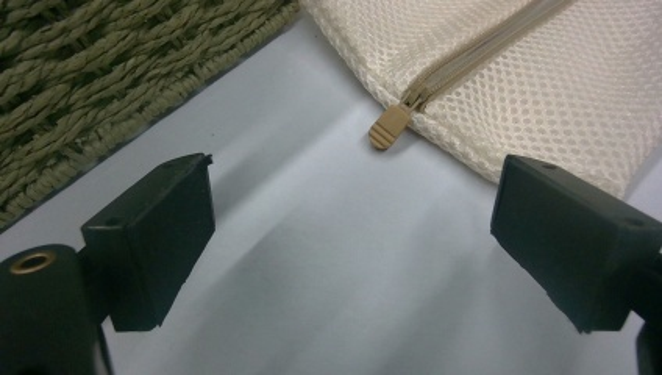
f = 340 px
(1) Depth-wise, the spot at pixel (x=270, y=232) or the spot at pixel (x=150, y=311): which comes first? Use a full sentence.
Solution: The nearer to the camera, of the spot at pixel (x=270, y=232) and the spot at pixel (x=150, y=311), is the spot at pixel (x=150, y=311).
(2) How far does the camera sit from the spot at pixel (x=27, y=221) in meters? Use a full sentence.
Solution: The spot at pixel (x=27, y=221) is at a depth of 0.118 m.
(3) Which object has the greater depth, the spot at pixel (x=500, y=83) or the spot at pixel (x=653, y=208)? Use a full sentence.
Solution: Of the two, the spot at pixel (x=500, y=83) and the spot at pixel (x=653, y=208), the farther is the spot at pixel (x=500, y=83).
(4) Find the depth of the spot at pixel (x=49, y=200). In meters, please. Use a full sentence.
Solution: As far as I can tell, the spot at pixel (x=49, y=200) is 0.121 m from the camera.
